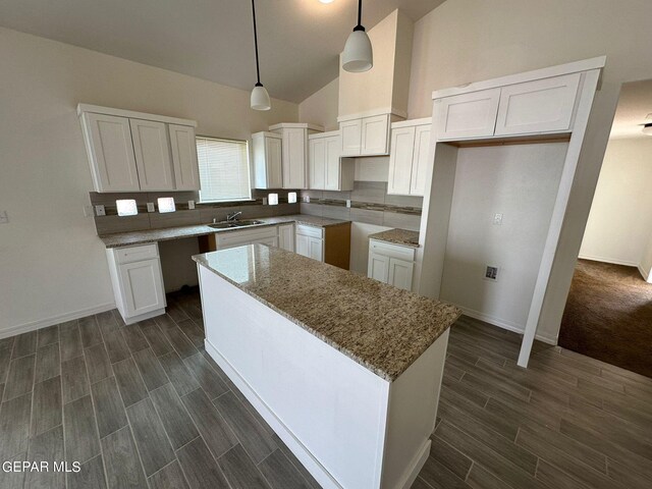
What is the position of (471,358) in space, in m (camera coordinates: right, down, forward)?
(1.31, 1.02, 2.38)

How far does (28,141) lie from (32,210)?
650mm

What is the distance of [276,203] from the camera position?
4.55 metres

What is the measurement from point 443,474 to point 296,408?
88 centimetres

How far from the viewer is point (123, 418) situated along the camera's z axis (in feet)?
5.76

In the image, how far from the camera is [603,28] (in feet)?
6.66

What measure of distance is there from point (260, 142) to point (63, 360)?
10.8 feet

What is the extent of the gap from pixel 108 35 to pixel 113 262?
2184 millimetres

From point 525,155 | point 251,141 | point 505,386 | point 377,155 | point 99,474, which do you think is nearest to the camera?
point 99,474

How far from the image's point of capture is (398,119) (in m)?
3.17

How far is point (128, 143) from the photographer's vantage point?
276cm

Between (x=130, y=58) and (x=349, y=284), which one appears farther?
(x=130, y=58)

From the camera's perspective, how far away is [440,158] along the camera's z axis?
2602 mm

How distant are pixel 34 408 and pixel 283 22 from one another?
3.88m

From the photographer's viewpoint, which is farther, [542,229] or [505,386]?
[542,229]

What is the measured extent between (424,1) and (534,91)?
1.70 m

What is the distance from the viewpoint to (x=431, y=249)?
2.87 metres

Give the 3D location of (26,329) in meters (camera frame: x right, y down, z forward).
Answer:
(-3.05, 0.87, 2.70)

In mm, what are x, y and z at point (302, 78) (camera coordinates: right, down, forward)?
(-343, -2375, 3789)

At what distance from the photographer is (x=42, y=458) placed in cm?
150

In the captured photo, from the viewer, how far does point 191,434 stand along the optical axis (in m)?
1.65

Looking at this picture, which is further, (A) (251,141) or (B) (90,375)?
(A) (251,141)

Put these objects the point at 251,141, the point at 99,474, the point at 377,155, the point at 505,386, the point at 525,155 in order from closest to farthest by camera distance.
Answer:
the point at 99,474, the point at 505,386, the point at 525,155, the point at 377,155, the point at 251,141
